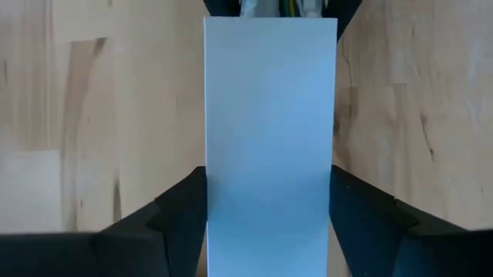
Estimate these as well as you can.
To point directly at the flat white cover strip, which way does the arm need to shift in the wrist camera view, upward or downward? up
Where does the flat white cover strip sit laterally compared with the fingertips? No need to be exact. left: 2 mm
